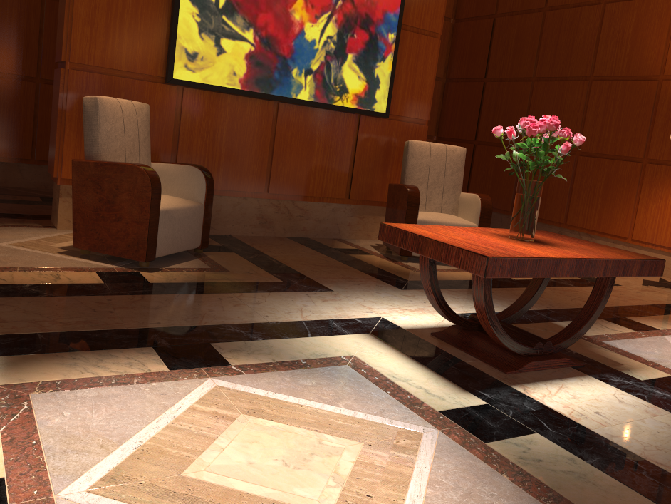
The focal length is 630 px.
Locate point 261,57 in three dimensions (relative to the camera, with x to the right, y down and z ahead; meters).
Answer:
(-0.58, -1.52, 4.88)

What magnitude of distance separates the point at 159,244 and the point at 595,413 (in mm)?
2542

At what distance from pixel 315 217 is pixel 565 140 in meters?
2.92

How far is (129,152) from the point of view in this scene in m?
4.01

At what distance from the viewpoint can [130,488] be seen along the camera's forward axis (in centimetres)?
157

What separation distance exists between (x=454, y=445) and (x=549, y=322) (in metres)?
1.91

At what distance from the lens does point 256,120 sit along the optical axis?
199 inches

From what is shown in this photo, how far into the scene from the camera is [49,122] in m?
6.27

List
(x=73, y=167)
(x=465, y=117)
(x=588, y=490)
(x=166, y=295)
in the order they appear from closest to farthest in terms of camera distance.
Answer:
(x=588, y=490) → (x=166, y=295) → (x=73, y=167) → (x=465, y=117)

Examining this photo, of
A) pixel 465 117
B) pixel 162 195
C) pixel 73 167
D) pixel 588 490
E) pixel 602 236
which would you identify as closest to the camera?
pixel 588 490

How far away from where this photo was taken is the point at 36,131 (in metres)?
6.25

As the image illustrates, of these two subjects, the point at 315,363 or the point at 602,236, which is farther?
the point at 602,236

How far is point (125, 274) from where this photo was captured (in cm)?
353

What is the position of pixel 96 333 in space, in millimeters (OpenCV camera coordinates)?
(-964, 327, 2576)

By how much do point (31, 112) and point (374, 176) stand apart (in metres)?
3.43

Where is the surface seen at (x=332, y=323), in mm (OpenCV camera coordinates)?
(-15, 350, 3128)

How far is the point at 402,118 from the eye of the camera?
19.0 feet

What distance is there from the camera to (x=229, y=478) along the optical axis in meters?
1.66

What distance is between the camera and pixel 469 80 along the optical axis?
8.26m

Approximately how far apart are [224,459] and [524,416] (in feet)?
3.71

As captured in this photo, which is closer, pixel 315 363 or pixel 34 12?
pixel 315 363

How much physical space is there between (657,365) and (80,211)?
327 centimetres

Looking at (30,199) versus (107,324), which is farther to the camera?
(30,199)
